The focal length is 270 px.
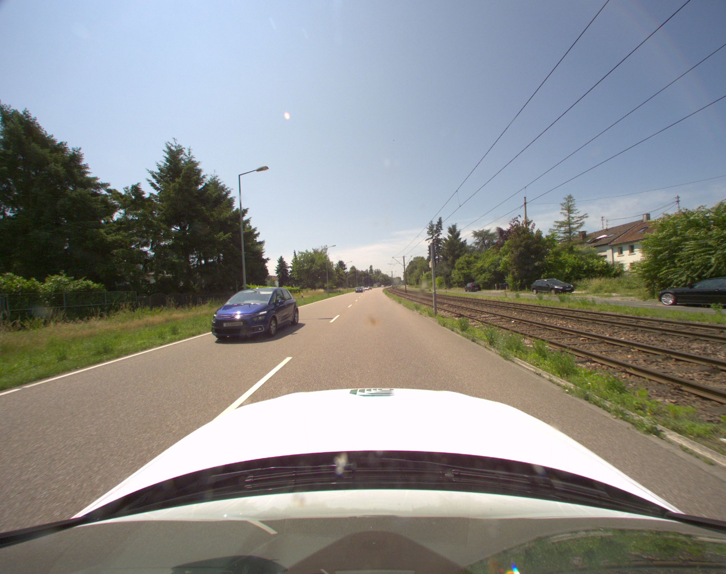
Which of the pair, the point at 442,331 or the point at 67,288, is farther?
the point at 67,288

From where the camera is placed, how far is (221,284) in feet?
103

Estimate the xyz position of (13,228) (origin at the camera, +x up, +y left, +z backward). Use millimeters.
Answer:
(3837, 24280, -18602)

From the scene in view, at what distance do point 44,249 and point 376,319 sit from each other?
81.8 feet

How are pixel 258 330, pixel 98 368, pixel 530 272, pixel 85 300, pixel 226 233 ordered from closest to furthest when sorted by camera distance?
pixel 98 368
pixel 258 330
pixel 85 300
pixel 226 233
pixel 530 272

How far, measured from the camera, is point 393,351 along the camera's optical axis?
623cm

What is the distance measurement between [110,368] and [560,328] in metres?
11.6

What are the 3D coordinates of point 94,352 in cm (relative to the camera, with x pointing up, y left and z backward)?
(-179, 739, -735)

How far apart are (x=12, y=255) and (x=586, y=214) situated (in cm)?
6072

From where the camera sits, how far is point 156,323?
1300 centimetres

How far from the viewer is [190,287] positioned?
27844 millimetres

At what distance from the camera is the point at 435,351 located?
630 centimetres

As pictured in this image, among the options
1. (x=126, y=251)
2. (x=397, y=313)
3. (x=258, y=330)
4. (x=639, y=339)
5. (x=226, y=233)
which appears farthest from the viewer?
(x=226, y=233)

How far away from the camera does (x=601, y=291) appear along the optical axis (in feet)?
77.4

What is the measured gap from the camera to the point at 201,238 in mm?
23329

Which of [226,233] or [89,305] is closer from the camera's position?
[89,305]

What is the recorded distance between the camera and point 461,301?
22808 millimetres

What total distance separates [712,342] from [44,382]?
44.4 ft

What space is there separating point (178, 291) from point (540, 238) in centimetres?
3915

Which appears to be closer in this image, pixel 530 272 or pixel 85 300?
pixel 85 300

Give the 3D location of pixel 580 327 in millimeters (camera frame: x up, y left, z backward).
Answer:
(-1295, -6633, -8466)

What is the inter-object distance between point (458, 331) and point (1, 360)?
1197cm

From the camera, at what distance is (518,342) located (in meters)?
6.62
